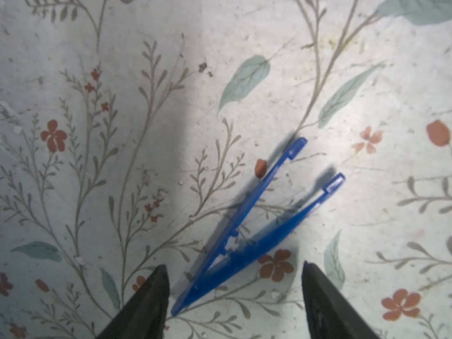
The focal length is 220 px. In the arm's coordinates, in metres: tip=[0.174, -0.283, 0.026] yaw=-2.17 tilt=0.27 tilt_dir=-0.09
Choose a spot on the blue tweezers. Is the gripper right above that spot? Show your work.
Blue tweezers: pixel (208, 278)
Where the gripper would land: (236, 261)
Offset right in the picture ≈ -0.015 m
Offset up in the picture ≈ -0.012 m
Picture right, in the arm's axes = (cos(yaw), sin(yaw)) = (cos(-2.17), sin(-2.17)) = (-0.564, -0.826)
Picture up, in the arm's axes = (-sin(yaw), cos(yaw)) = (0.826, -0.564)
Move = offset right × picture right + offset up × picture up = -0.015 × (-0.564, -0.826) + (-0.012) × (0.826, -0.564) = (-0.001, 0.019) m
New position = tip + move = (0.174, -0.283) + (-0.001, 0.019) = (0.173, -0.264) m
Length of the move = √((-0.001)² + 0.019²) = 0.019 m
Lined up (within 0.02 m)? 0.019 < 0.02, so yes
